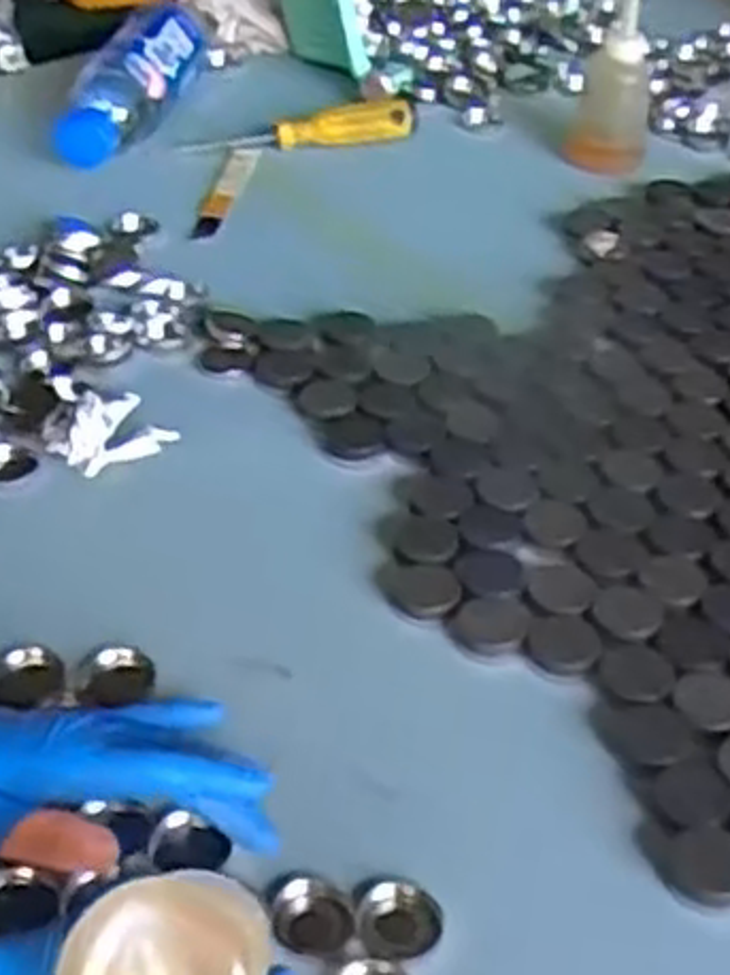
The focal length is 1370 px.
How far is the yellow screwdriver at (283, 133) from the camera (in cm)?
106.2
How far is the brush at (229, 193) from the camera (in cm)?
101.6
